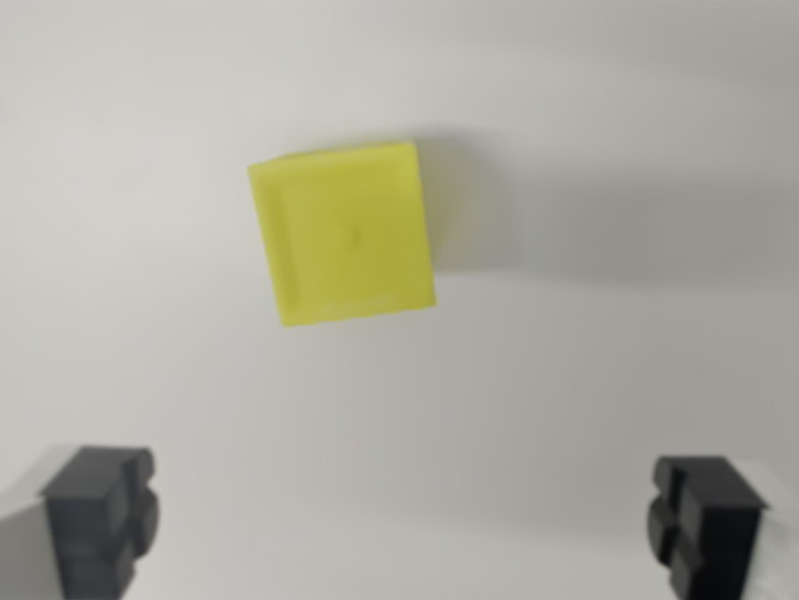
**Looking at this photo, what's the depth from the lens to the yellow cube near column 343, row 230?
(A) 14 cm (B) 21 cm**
(B)

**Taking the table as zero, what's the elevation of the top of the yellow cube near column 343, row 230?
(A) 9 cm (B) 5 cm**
(B)

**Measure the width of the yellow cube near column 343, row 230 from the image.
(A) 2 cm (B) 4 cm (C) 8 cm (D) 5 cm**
(D)

